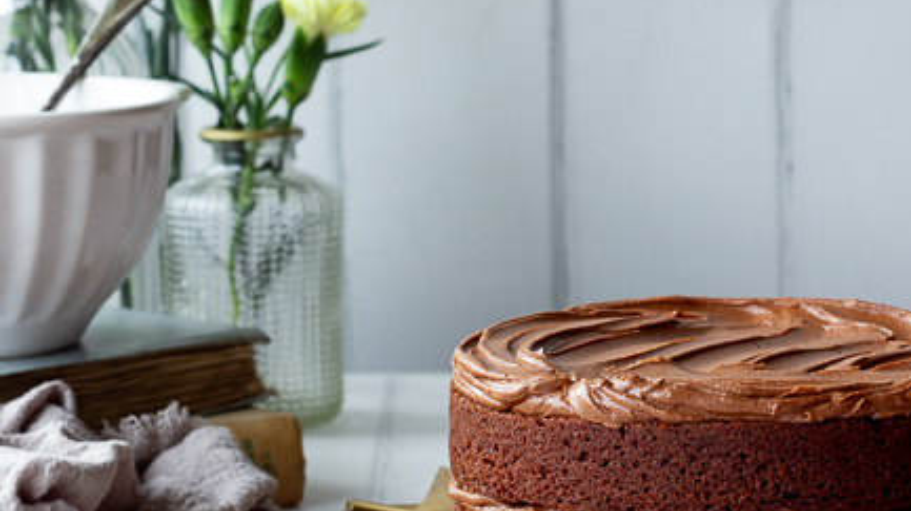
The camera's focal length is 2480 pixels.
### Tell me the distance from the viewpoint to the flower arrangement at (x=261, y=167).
I'd estimate 44.5 in.

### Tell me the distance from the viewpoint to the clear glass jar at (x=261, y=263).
I'd estimate 44.4 in.

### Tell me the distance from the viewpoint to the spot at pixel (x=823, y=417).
I'd estimate 32.1 in.

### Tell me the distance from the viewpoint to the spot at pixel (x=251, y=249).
I'd estimate 44.4 in.

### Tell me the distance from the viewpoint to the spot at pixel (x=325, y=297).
I'd estimate 45.0 in.

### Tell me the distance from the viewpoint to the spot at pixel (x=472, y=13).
I'd estimate 51.1 in.

